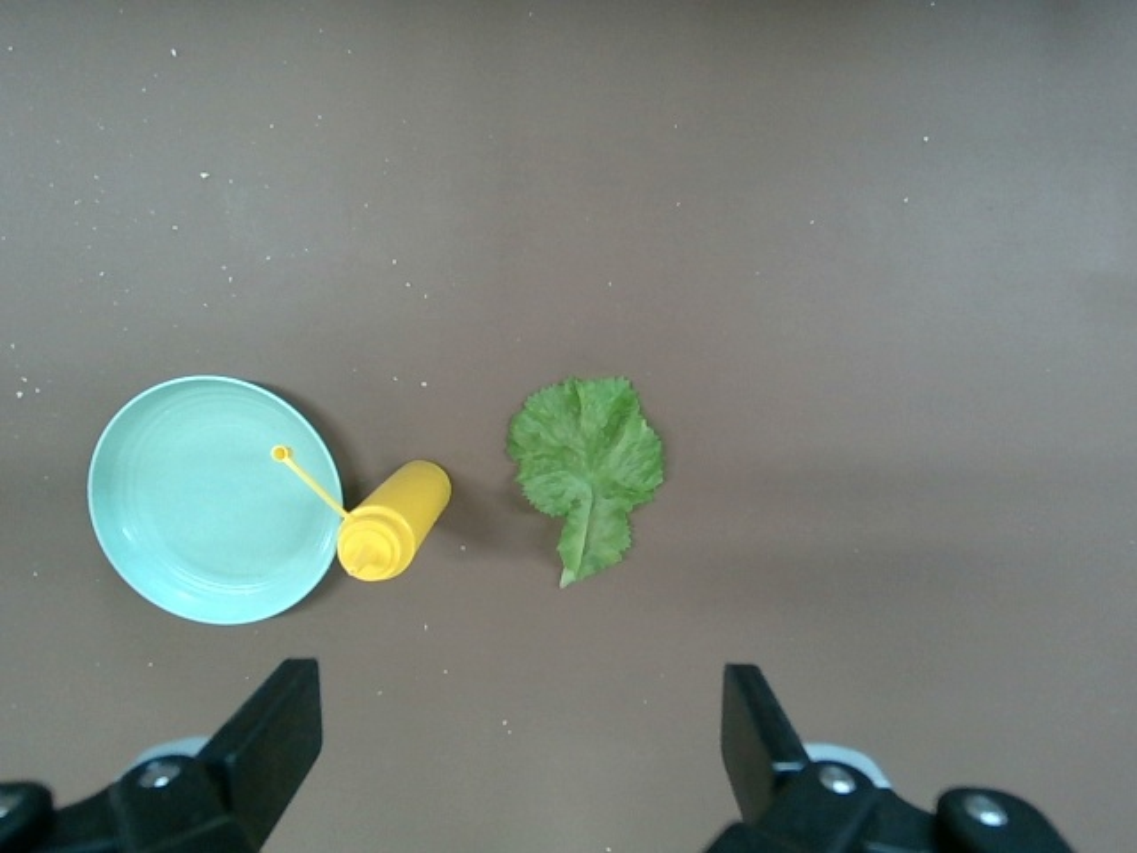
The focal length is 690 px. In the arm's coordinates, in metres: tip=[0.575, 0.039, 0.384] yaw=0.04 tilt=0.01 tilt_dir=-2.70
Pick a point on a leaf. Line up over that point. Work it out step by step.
Leaf: at (587, 452)
Spot straight below the gripper: (560, 447)
Gap right in the image ~ 0.020 m
Gap up in the image ~ -0.004 m
Image right, in the arm's axes = (cos(yaw), sin(yaw)) = (cos(0.04), sin(0.04)) = (0.999, 0.040)
Image up, in the arm's axes = (-sin(yaw), cos(yaw)) = (-0.040, 0.999)
Move = gap right * image right + gap up * image up = 0.020 * (0.999, 0.040) + (-0.004) * (-0.040, 0.999) = (0.020, -0.003) m
New position = tip + move = (0.575, 0.039) + (0.020, -0.003) = (0.595, 0.036) m
Length of the move = sqrt(0.020**2 + (-0.003)**2) = 0.02022 m
Lined up before moving (within 0.02 m)? 0.02022 >= 0.02, so no
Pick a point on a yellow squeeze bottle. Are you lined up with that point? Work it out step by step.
Yellow squeeze bottle: at (384, 532)
Spot straight below the gripper: (560, 447)
Gap right in the image ~ -0.101 m
Gap up in the image ~ -0.028 m
Image right, in the arm's axes = (cos(yaw), sin(yaw)) = (cos(0.04), sin(0.04)) = (0.999, 0.040)
Image up, in the arm's axes = (-sin(yaw), cos(yaw)) = (-0.040, 0.999)
Move = gap right * image right + gap up * image up = -0.101 * (0.999, 0.040) + (-0.028) * (-0.040, 0.999) = (-0.100, -0.032) m
New position = tip + move = (0.575, 0.039) + (-0.100, -0.032) = (0.475, 0.007) m
Length of the move = sqrt((-0.100)**2 + (-0.032)**2) = 0.105 m
Lined up (within 0.02 m)? 0.105 >= 0.02, so no
